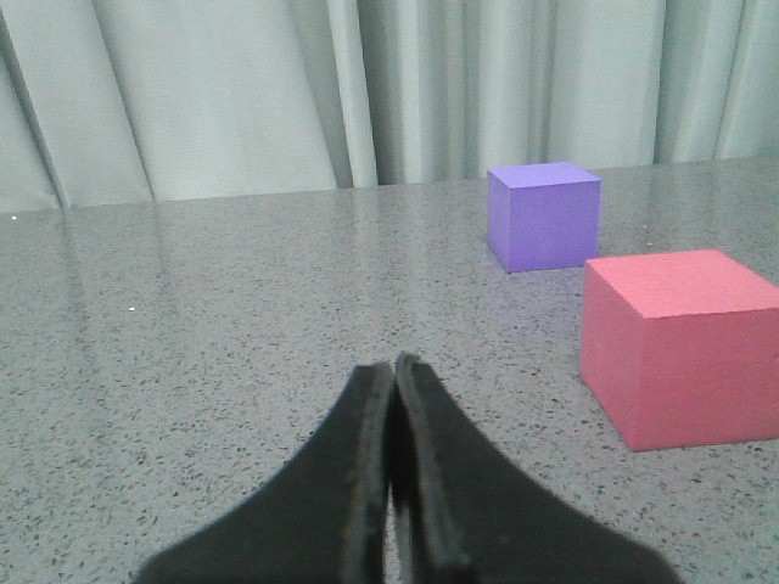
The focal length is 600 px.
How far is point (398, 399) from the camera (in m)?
0.107
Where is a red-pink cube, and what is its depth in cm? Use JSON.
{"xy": [677, 344], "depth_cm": 21.8}
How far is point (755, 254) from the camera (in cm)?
41.0
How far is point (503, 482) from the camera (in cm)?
7.5
